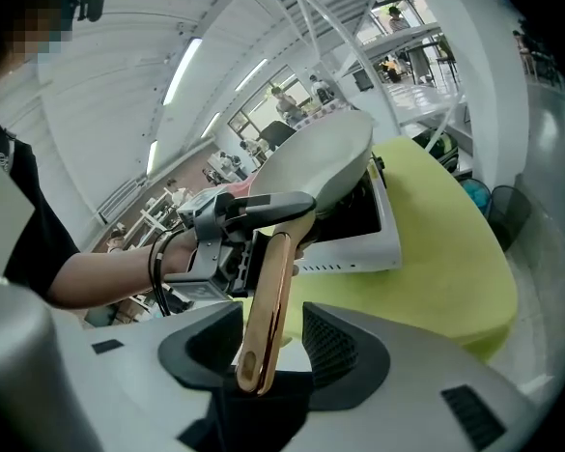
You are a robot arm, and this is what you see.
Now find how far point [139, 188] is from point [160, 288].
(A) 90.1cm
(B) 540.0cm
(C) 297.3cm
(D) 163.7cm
B
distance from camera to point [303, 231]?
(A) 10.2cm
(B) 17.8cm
B
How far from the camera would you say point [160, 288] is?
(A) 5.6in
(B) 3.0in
A
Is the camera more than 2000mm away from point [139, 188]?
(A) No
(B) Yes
B
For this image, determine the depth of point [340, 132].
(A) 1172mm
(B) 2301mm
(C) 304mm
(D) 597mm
C
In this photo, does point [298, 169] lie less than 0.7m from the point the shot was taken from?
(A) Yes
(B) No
A
